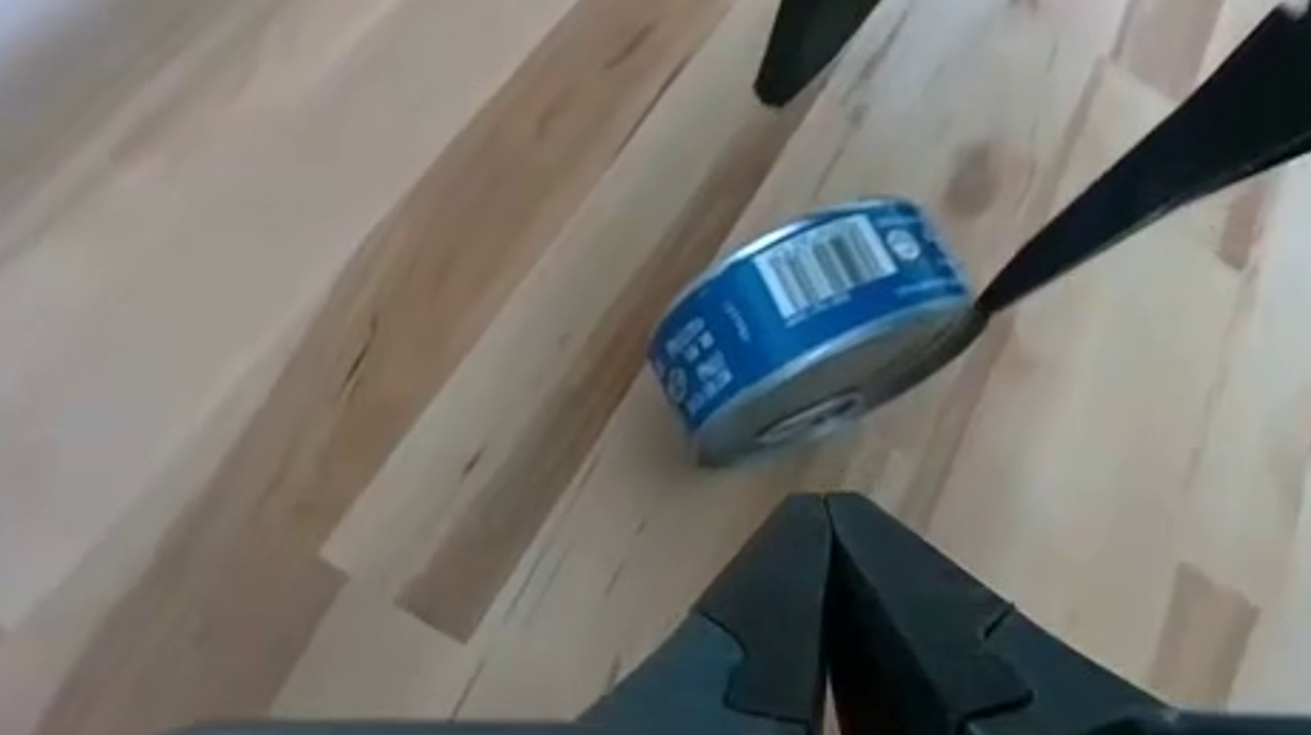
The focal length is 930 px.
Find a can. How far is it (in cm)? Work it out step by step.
Position in the image: (807, 334)
Edge pixels: (666, 398), (941, 246)
Size in pixels = √((941 − 666)² + (398 − 246)²) = 314 px
Physical size ≈ 7.5 cm
Depth = focal length × physical size / size in pixels = 930 × 7.5 / 314 = 22.2 cm
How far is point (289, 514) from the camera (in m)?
0.235
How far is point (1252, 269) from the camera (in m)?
0.362
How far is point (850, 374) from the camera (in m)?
0.225
